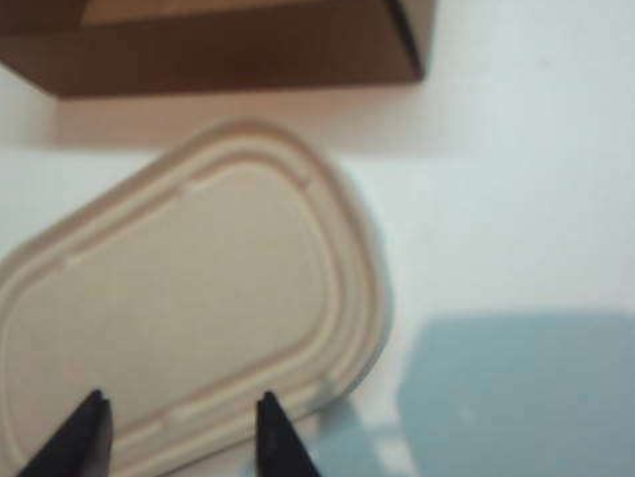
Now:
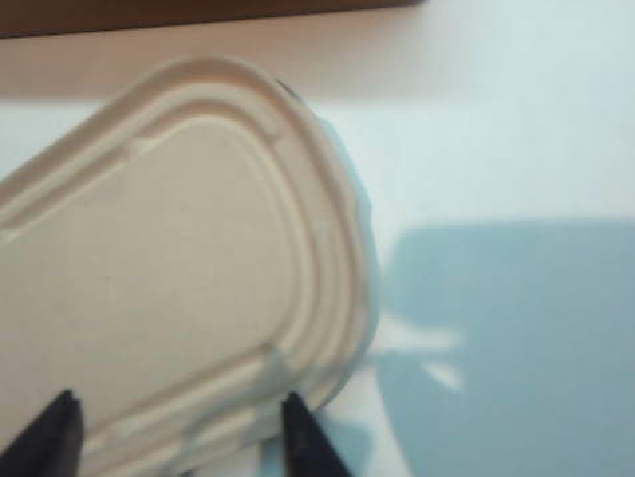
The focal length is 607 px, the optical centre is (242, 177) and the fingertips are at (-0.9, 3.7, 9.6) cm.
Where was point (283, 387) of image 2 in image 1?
[313, 378]
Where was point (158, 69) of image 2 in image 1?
[208, 126]
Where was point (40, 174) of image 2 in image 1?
[104, 209]
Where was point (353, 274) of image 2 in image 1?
[371, 290]
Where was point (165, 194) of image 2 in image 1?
[213, 227]
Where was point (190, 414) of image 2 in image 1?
[237, 401]
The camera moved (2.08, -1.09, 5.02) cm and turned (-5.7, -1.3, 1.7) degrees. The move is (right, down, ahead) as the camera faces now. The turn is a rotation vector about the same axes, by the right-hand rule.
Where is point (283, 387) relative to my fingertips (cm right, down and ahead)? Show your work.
In image 1: (313, 378)
Lens distortion: small
With the camera's turn undone = (313, 378) rotated by (5.7, 1.3, -1.7) degrees = (330, 311)
Parallax in y = 311 - 387 = -76 px
Pixels from centre = 311 - 177 = 134 px
Depth = (focal length * move down - pixels from centre * move ahead) / parallax = (607 * (-1.09) - 134 * 5.02) / (-76) = (-661.63 - 672.68) / (-76) = -1334.31 / (-76) = 17.6 cm
Right of the camera = (x - centre x) * depth / focal length = (283 - 242) * 17.6 / 607 = 1.2 cm
Down from the camera = (y - centre y) * depth / focal length = (387 - 177) * 17.6 / 607 = 6.1 cm
From the fingertips = (right, down, depth) - fingertips = (1.2, 6.1, 17.6) - (-0.9, 3.7, 9.6) = (2.1, 2.4, 8.0) cm
Is that point where the fingertips would close? no
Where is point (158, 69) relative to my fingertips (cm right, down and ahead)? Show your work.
In image 1: (208, 126)
Lens distortion: small
With the camera's turn undone = (208, 126) rotated by (5.7, 1.3, -1.7) degrees = (219, 65)
Parallax in x = 219 - 158 = 61 px
Pixels from centre = 219 - 242 = -23 px
Depth = (focal length * move right - pixels from centre * move ahead) / parallax = (607 * 2.08 - (-23) * 5.02) / 61 = (1262.56 - (-115.46)) / 61 = 1378.02 / 61 = 22.6 cm
Right of the camera = (x - centre x) * depth / focal length = (158 - 242) * 22.6 / 607 = -3.1 cm
Down from the camera = (y - centre y) * depth / focal length = (69 - 177) * 22.6 / 607 = -4.0 cm
From the fingertips = (right, down, depth) - fingertips = (-3.1, -4.0, 22.6) - (-0.9, 3.7, 9.6) = (-2.2, -7.7, 13.0) cm
Is that point where the fingertips would close? no
